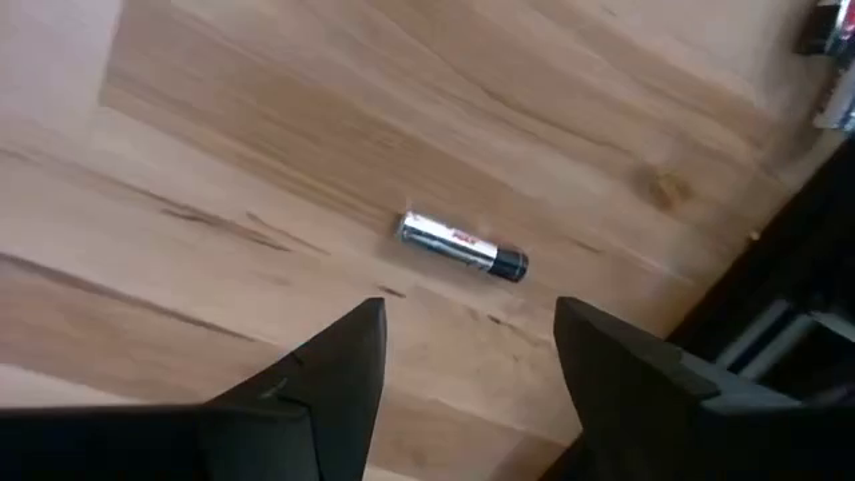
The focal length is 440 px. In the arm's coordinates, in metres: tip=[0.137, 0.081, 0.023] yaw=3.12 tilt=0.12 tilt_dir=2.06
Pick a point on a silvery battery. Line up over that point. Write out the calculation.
Silvery battery: pixel (460, 247)
Spot straight below the gripper: (464, 258)
Offset right in the image ≈ -0.001 m
Offset up in the image ≈ 0.004 m
Image right, in the arm's axes = (cos(yaw), sin(yaw)) = (cos(3.12), sin(3.12)) = (-1.000, 0.022)
Image up, in the arm's axes = (-sin(yaw), cos(yaw)) = (-0.022, -1.000)
Move = offset right * image right + offset up * image up = -0.001 * (-1.000, 0.022) + 0.004 * (-0.022, -1.000) = (0.001, -0.004) m
Goal = tip + move = (0.137, 0.081) + (0.001, -0.004) = (0.138, 0.077) m
Distance to move = sqrt(0.001^2 + (-0.004)^2) = 0.004 m
Already lined up (within 0.02 m)? 0.004 < 0.02, so yes
